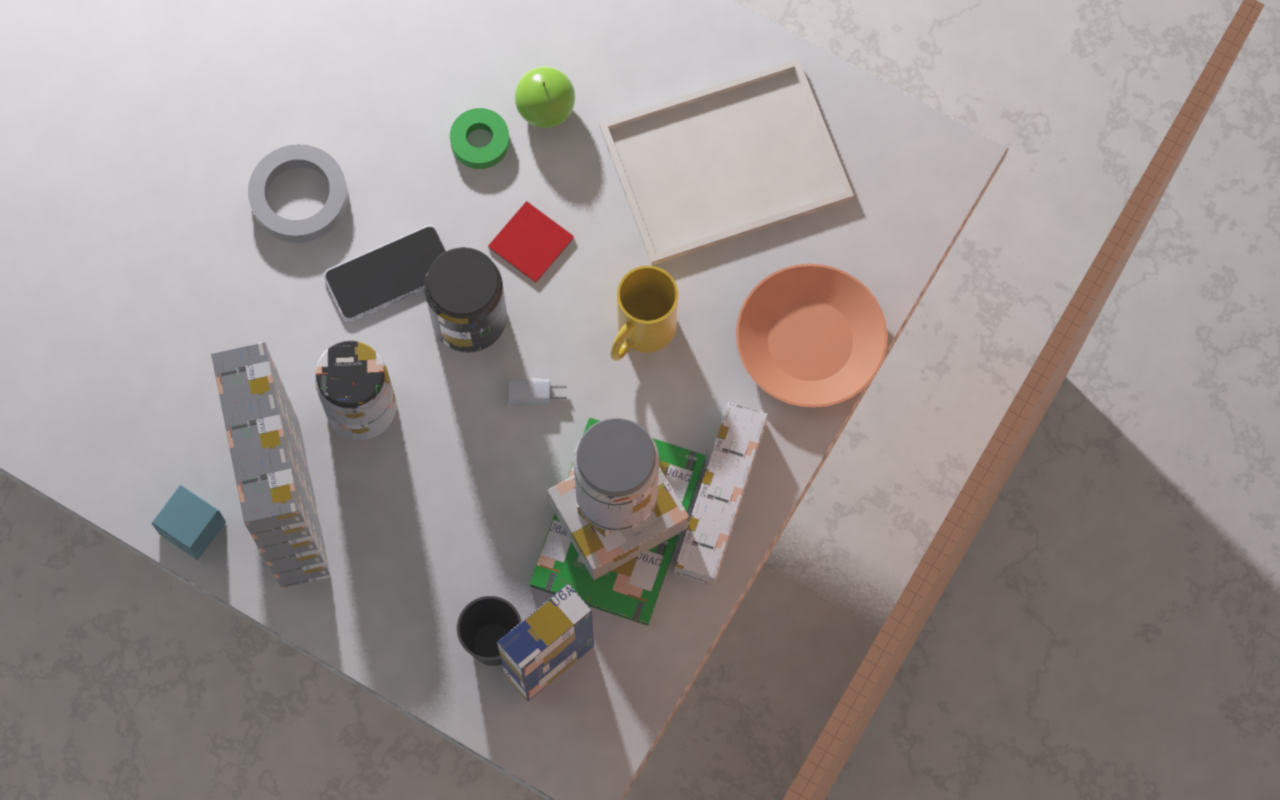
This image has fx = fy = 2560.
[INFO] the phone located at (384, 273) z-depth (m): 3.0
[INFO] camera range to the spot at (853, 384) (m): 2.9
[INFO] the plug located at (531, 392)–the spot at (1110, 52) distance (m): 1.3
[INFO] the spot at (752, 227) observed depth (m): 3.0
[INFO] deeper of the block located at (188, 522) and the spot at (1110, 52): spot at (1110, 52)
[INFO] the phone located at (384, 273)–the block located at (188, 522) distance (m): 0.4
